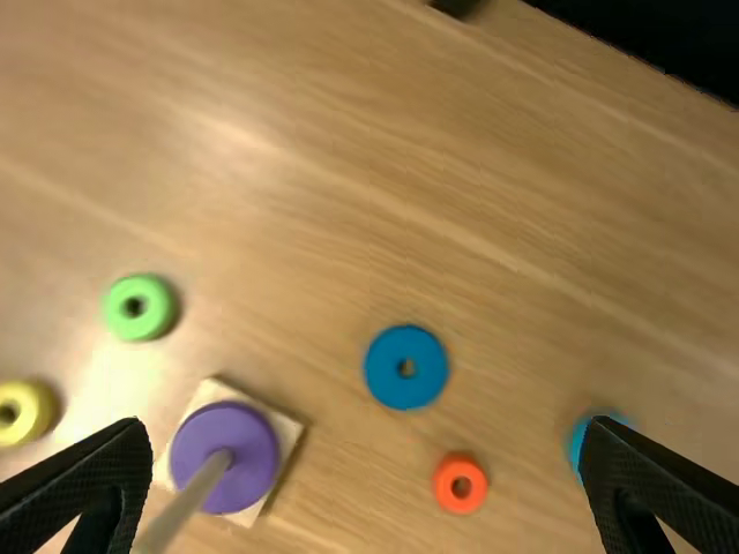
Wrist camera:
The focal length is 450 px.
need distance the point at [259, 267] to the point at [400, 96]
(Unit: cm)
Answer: Straight line: 19 centimeters.
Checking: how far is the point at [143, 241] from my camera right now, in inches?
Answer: 14 inches, roughly.
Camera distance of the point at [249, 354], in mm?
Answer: Close to 359 millimeters.
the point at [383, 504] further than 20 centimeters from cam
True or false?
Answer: True.
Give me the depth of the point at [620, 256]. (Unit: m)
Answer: About 0.39 meters from the camera.
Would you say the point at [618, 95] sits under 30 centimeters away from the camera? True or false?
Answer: False.
